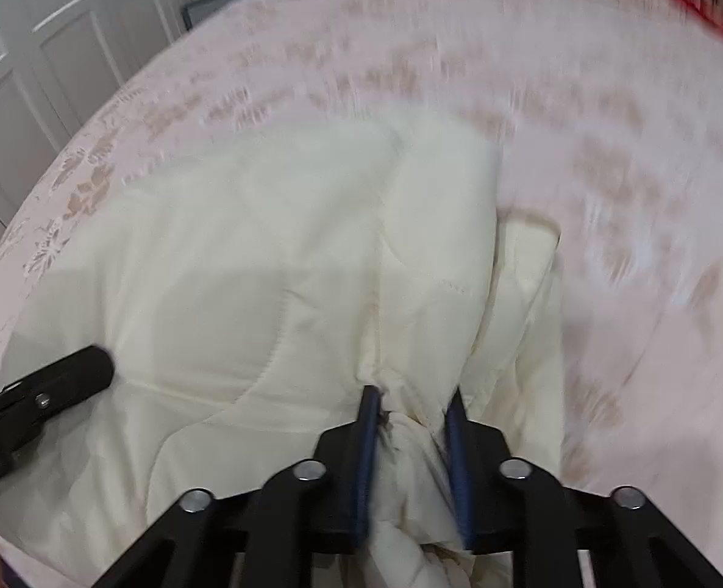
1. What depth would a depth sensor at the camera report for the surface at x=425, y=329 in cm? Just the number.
12
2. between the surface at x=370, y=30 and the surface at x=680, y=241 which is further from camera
surface at x=370, y=30
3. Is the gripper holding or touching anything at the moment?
Yes, its jaws are pinching a fold of cream quilted fabric.
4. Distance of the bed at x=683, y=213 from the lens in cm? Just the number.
25
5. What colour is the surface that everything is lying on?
Pale pink with brownish and white patterns
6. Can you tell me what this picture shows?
A black gripper is at work on a cream quilted item lying on a pale pink patterned surface, with white panelling in the background.
